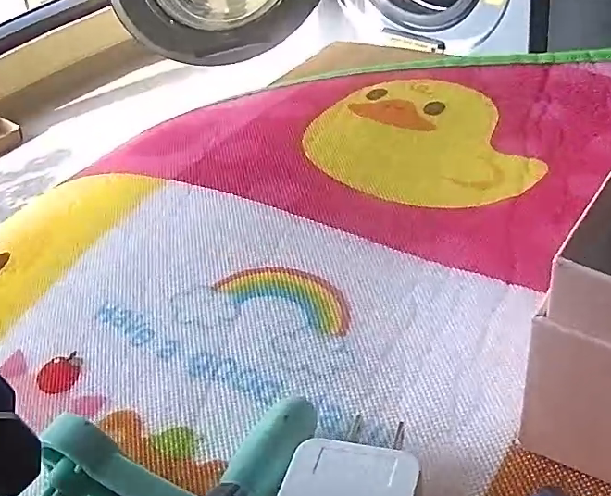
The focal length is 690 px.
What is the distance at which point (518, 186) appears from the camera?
303 millimetres

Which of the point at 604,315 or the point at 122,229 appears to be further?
the point at 122,229

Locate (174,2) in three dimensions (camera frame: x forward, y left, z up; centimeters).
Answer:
(148.8, 30.5, 56.1)

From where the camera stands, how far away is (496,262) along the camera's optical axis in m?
0.26

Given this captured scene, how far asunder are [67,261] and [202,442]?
12.6cm

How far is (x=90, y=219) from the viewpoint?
1.049 feet

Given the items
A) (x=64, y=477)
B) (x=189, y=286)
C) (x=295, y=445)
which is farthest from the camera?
(x=189, y=286)

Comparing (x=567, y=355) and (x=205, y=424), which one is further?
(x=205, y=424)

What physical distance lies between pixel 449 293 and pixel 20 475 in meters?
0.17

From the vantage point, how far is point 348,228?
11.31 inches

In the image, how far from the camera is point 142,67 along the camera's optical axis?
214.6 cm

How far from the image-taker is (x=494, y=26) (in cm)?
129.3

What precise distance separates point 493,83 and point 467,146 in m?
0.07

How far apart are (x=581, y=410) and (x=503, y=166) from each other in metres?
0.17

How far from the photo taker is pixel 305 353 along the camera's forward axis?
233mm

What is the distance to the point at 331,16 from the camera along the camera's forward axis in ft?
5.24

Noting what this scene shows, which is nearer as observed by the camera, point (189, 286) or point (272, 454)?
point (272, 454)

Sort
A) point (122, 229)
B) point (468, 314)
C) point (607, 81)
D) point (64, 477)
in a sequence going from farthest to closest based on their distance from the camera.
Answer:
point (607, 81) > point (122, 229) > point (468, 314) > point (64, 477)

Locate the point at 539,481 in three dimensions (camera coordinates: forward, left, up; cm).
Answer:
(18.1, -6.6, -6.6)

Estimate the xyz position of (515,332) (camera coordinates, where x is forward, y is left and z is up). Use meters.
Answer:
(0.231, -0.073, -0.029)

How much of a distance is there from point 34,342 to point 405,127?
0.21 metres

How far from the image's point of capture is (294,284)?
0.859 ft

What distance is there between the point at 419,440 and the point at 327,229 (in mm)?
113
